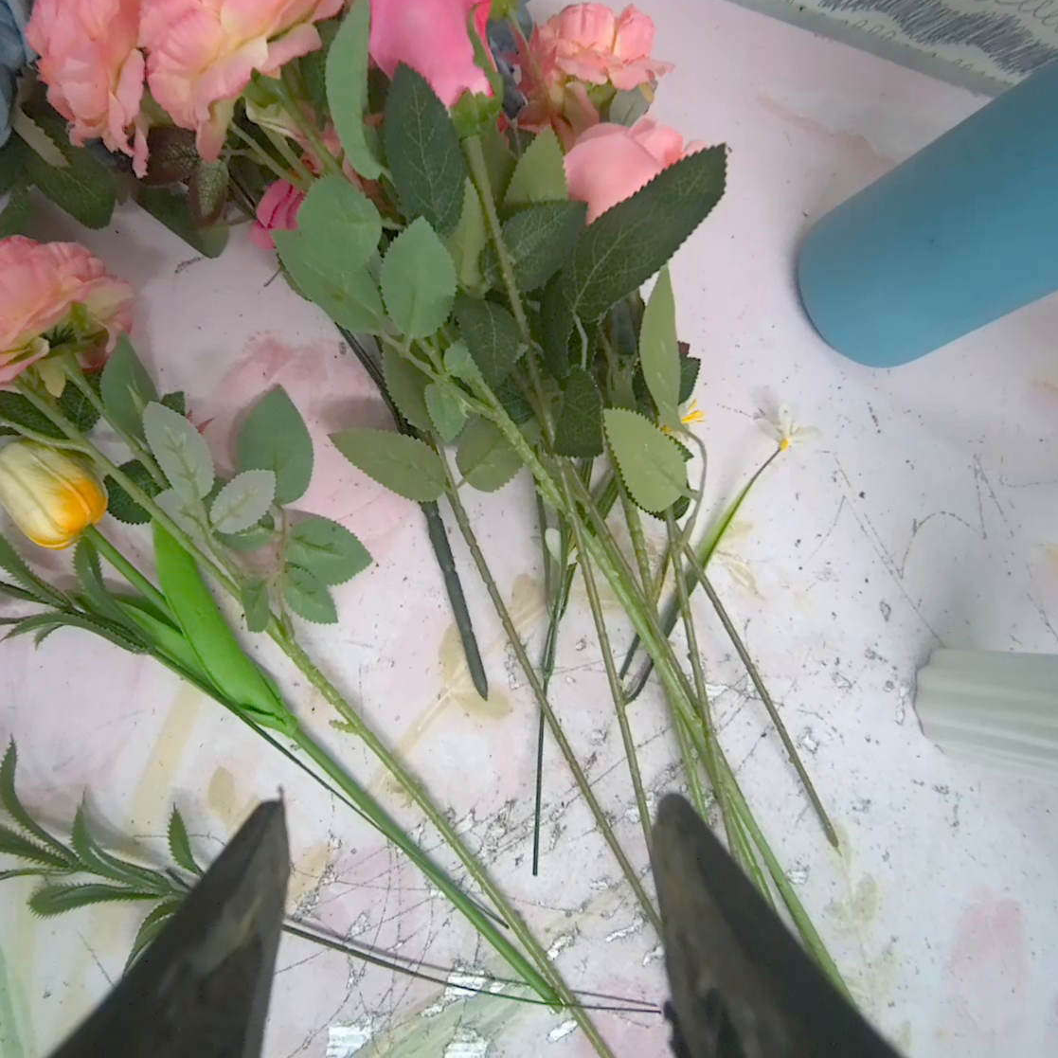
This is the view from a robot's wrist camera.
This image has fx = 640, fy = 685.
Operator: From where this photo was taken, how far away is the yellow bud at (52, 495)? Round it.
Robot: about 25 centimeters
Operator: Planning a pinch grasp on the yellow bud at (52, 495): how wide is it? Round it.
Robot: about 4 centimeters
